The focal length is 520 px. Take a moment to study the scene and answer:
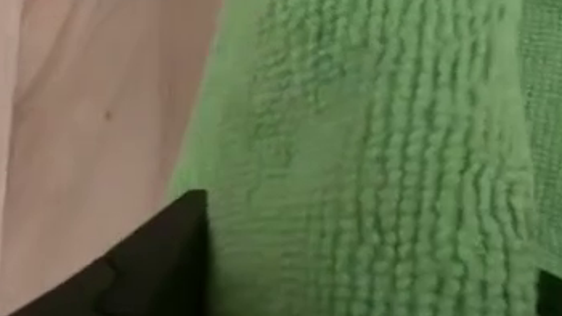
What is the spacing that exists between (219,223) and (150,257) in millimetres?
16

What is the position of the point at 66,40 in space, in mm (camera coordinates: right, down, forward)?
(-62, -34, 146)

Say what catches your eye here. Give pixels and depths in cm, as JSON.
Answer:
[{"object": "green towel", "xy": [381, 214], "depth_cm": 7.1}]

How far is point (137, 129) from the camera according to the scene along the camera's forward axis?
0.451ft

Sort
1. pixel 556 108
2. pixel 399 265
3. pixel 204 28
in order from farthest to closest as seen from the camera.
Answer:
1. pixel 204 28
2. pixel 556 108
3. pixel 399 265

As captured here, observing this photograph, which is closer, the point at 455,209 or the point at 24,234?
the point at 455,209

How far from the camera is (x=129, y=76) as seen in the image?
141 millimetres

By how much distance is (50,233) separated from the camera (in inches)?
5.34

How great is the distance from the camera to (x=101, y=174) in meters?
0.137

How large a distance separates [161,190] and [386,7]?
7.7 cm

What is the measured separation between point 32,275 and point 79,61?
0.059m

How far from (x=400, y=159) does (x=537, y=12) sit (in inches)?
2.90

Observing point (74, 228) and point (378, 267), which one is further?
point (74, 228)

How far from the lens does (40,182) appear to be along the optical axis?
0.455ft

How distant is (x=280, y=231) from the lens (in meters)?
0.078

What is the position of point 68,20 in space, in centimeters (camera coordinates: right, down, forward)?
(-6.3, -4.1, 14.7)

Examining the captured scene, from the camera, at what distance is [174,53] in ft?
0.459

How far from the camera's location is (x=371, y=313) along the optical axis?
0.068 meters
